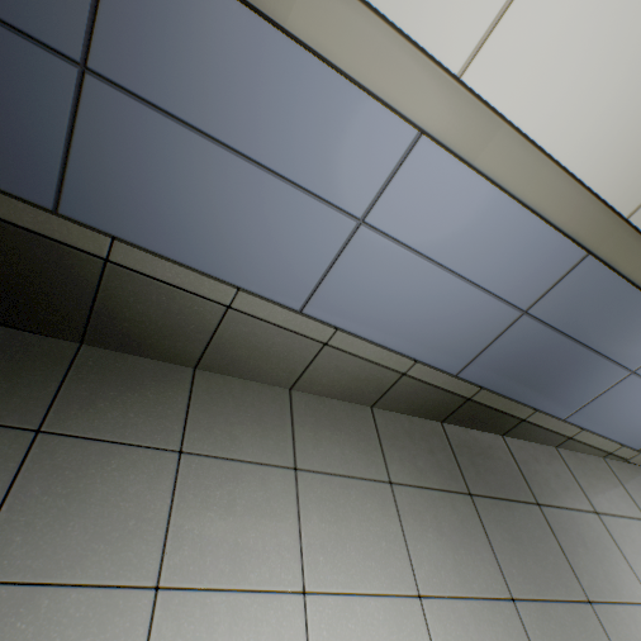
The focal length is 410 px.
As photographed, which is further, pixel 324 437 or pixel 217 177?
pixel 324 437

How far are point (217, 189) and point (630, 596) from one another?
9.23ft

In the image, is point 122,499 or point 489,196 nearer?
point 122,499

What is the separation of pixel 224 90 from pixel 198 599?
1613 mm

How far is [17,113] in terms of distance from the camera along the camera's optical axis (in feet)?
4.22

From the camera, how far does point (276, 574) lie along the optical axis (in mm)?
1401

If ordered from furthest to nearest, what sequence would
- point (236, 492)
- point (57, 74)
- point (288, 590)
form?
point (236, 492)
point (288, 590)
point (57, 74)

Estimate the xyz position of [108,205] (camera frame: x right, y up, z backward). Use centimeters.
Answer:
(-76, 41, -149)

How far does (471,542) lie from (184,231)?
190 centimetres

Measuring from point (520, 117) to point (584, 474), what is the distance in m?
2.44

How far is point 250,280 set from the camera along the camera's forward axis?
1.74 meters

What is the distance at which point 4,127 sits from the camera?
131 cm

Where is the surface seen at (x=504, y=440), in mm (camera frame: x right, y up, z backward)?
(1216, -796, -2628)

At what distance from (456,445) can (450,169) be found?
5.22 feet

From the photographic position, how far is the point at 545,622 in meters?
1.70

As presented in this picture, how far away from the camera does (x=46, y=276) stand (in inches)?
63.2

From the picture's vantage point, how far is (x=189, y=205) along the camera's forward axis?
152 centimetres

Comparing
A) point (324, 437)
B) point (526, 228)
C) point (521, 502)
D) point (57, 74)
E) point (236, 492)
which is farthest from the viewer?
point (521, 502)

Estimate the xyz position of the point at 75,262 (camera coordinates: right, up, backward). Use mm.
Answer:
(-946, 217, -1583)

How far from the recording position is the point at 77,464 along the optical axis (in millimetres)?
1417

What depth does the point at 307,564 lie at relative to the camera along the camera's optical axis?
1.47 metres

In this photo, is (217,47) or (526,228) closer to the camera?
(217,47)

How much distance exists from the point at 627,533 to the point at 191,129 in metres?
3.19
